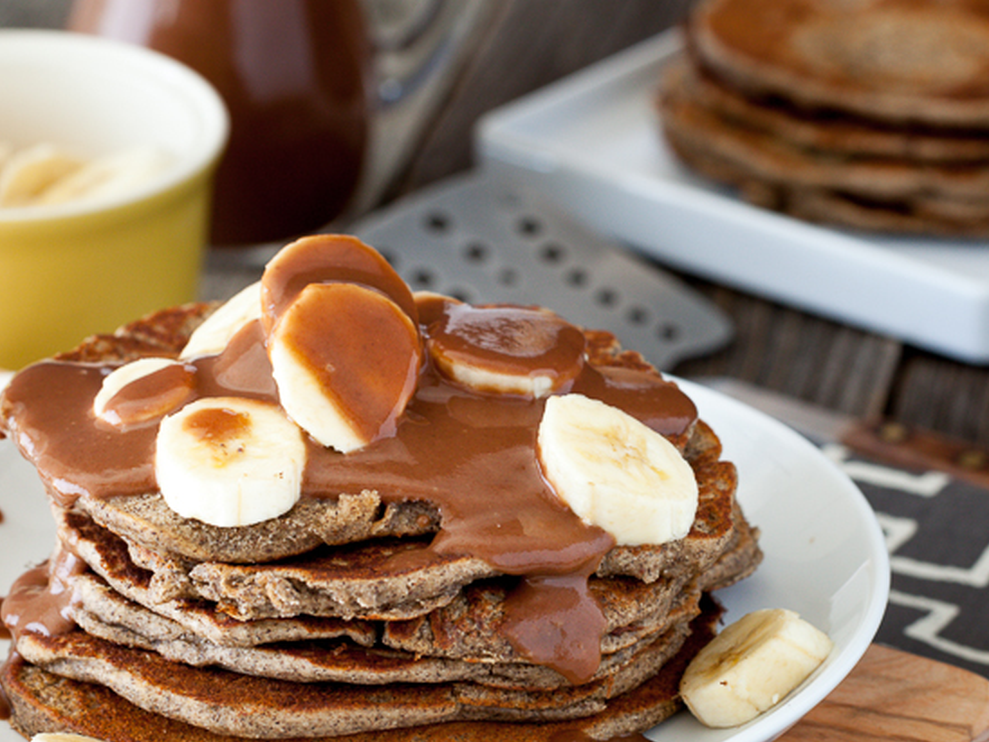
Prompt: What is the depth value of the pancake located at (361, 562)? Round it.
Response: about 0.54m

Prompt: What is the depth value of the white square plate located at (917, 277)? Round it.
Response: about 0.80m

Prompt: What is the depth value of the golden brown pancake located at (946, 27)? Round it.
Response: about 0.85m

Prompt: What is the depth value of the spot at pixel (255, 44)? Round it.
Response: about 0.81m

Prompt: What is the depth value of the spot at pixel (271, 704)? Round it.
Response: about 0.55m

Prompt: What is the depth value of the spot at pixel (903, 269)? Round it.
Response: about 0.80m

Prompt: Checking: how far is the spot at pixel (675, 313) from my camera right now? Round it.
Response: about 0.82m

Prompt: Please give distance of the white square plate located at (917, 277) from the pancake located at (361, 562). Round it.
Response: about 0.30m

